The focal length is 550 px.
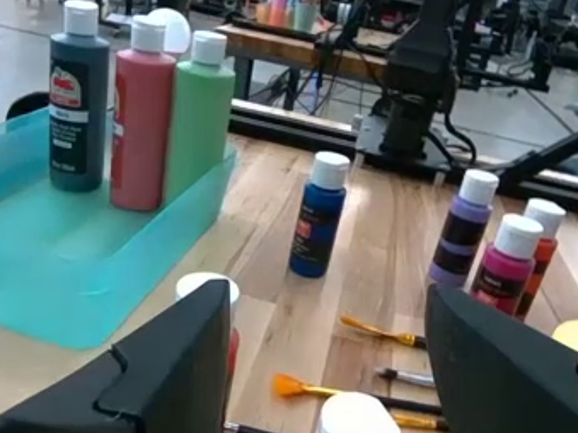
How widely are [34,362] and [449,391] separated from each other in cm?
30.0

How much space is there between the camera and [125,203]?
0.510 metres

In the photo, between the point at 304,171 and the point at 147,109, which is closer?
the point at 147,109

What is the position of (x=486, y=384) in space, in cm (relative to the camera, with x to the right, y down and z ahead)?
(2.9, 2.4, 8.0)

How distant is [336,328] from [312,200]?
0.100 meters

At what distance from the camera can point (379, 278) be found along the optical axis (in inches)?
19.27

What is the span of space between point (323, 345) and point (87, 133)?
11.27 inches

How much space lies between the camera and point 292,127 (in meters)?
0.806

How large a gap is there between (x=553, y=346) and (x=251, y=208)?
495 mm

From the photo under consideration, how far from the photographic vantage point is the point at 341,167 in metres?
0.423

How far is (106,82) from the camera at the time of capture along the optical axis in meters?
0.491

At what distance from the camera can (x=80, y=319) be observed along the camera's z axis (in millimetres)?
327

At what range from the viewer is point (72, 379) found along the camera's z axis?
0.067 metres

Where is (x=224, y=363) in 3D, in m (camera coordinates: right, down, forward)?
(-0.011, 0.026, 0.097)

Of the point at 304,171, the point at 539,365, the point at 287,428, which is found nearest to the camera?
the point at 539,365

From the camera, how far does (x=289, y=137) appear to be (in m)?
0.778

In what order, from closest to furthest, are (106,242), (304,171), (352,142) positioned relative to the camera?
(106,242)
(304,171)
(352,142)

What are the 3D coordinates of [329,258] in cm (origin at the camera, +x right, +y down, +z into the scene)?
(3.5, 3.6, 47.5)

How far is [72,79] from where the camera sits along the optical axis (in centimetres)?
47.1

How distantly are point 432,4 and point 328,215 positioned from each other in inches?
13.79

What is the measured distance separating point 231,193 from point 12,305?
29.3cm

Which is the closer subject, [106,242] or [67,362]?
[67,362]

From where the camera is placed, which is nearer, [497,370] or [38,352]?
[497,370]
